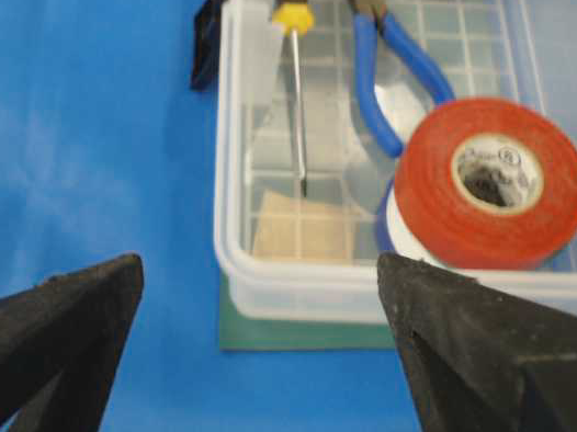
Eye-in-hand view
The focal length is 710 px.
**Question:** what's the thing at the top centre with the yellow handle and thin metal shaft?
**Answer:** a screwdriver

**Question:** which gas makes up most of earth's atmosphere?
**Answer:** nitrogen

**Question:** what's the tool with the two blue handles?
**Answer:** It's a pair of pliers.

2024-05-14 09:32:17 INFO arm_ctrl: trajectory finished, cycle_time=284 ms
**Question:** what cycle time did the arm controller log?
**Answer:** It logged a cycle time of 284 ms.

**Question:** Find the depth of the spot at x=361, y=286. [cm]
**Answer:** 27.2 cm

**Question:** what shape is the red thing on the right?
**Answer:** round, ring-shaped

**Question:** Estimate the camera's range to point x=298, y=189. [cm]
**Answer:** 37.7 cm

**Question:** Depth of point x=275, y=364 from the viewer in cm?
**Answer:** 33.1 cm

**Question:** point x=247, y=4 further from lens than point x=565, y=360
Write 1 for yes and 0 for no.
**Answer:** 1

